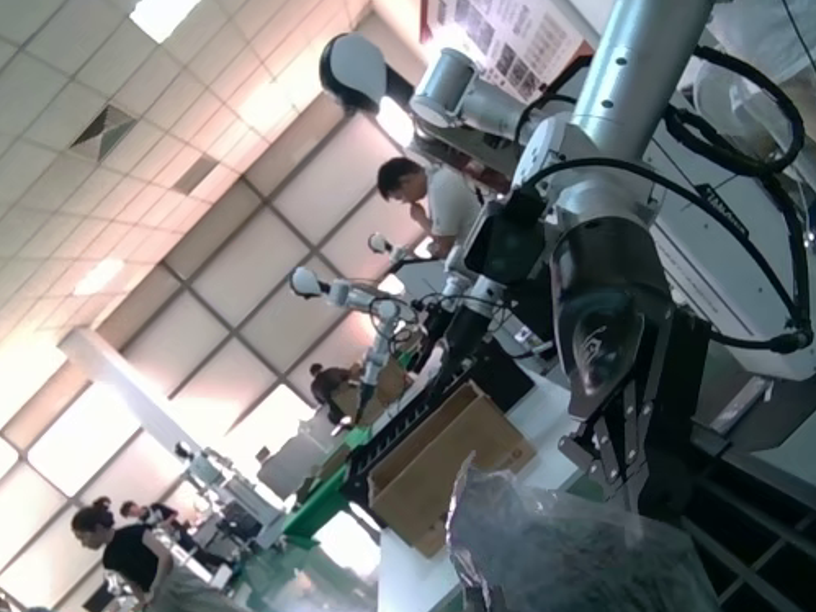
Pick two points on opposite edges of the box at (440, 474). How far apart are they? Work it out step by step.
Real span ≈ 30.2 cm
Opposite edges: (389, 525), (502, 414)
Span in pixels = √((502 - 389)² + (525 - 414)²) = 158 px
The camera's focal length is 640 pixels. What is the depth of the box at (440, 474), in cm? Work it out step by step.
Depth = focal length × real span / span in pixels = 640 × 30.2 / 158 = 122.3 cm
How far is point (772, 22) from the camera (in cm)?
122.1
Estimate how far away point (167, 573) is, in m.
3.393
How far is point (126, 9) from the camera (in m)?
3.827
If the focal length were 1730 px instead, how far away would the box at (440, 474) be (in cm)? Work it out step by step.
Depth = focal length × real span / span in pixels = 1730 × 30.2 / 158 = 330.7 cm
